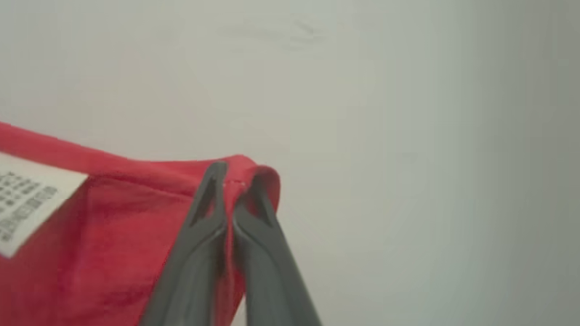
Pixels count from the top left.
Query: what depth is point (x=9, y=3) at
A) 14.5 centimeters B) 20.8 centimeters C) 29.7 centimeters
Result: C
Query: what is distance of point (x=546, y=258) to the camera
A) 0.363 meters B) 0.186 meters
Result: A
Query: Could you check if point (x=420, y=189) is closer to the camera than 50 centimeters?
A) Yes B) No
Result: A
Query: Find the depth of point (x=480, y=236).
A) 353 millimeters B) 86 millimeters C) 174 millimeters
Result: A
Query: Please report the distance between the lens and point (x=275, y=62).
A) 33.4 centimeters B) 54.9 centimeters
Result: A
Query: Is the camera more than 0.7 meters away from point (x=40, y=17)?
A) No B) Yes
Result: A
